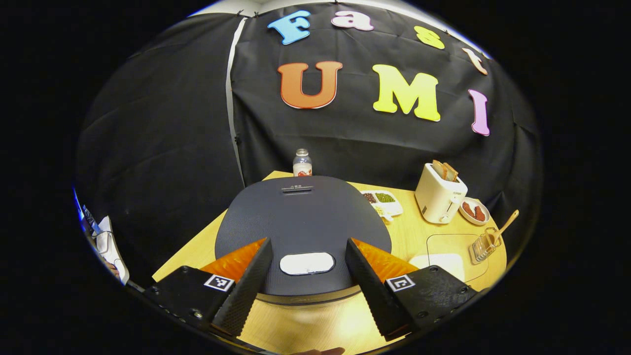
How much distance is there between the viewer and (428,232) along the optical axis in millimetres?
359

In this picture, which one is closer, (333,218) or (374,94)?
(333,218)

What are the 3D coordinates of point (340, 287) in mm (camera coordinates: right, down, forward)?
(23, 109, 106)

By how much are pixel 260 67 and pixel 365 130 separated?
2.171 feet

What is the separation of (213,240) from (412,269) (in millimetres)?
451

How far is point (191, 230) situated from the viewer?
2.224 ft

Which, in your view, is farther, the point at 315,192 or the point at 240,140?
the point at 240,140

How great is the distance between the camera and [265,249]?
125mm

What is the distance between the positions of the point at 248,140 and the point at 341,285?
0.882 metres

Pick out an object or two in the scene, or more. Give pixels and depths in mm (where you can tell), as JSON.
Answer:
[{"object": "rice cooker", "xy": [303, 231], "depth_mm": 170}, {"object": "chopstick holder", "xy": [484, 245]}, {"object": "wooden spoon", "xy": [505, 226]}, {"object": "bottle", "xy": [302, 163], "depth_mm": 495}, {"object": "toaster", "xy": [440, 195], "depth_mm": 342}, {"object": "wooden table", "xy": [340, 320]}]

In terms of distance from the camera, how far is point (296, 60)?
0.547m

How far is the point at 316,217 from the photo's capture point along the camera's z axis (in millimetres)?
194

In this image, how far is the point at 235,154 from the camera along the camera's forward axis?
2.853ft

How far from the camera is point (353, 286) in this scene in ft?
0.348

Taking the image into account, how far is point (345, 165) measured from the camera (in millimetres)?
742

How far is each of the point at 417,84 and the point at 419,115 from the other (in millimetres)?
169

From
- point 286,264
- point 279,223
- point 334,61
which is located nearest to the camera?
point 286,264

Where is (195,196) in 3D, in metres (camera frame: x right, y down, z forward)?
(-0.652, 0.116, 0.687)
